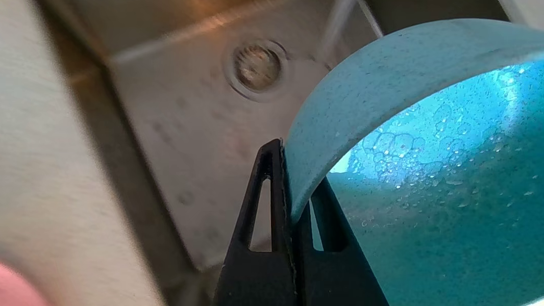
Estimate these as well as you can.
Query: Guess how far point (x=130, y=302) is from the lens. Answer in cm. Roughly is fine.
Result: 29cm, roughly.
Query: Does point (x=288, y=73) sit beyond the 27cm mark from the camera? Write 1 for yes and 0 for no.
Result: 1
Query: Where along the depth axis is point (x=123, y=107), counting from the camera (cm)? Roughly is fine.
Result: It's roughly 52cm from the lens.
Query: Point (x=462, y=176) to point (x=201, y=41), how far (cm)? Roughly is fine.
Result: Straight line: 49cm.
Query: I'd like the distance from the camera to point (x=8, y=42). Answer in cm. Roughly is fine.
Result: 30cm from the camera.
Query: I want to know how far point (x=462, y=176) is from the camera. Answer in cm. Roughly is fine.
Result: About 19cm from the camera.
